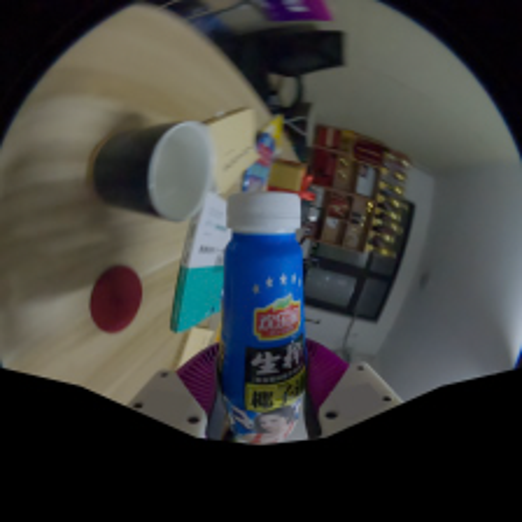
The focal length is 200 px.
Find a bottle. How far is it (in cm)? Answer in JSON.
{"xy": [264, 346], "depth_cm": 10.0}
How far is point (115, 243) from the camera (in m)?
0.182
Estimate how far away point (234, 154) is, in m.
0.361
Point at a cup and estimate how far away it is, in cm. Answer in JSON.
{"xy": [164, 171], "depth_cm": 11.6}
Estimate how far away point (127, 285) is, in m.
0.213
